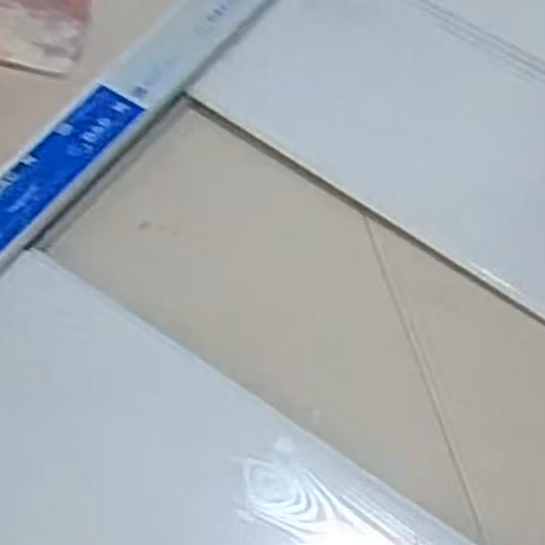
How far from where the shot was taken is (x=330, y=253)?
745 mm

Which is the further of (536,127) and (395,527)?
(536,127)

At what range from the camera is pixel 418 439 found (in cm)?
69.9

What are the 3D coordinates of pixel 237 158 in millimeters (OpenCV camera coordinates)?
(-28, -94, 767)

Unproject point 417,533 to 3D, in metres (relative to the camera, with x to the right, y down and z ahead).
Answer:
(0.095, 0.172, 0.597)

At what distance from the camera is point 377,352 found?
0.722 meters

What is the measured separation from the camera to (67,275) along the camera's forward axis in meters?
0.714

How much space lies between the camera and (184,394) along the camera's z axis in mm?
648

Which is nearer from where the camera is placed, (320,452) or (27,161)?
(320,452)

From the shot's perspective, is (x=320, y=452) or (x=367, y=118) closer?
(x=320, y=452)

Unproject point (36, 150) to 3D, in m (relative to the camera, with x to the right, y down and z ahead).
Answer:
(-0.188, -0.097, 0.756)

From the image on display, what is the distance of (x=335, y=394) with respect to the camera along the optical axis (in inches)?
28.36

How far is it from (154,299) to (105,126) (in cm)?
14.8

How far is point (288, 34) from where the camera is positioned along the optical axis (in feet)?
2.708

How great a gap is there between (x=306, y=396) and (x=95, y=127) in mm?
278

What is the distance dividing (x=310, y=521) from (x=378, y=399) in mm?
139

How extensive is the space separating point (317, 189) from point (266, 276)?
0.085m

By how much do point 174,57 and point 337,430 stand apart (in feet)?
1.125

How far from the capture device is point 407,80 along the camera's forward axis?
0.825 m

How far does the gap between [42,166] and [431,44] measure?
363mm

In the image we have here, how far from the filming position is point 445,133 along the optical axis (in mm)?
799
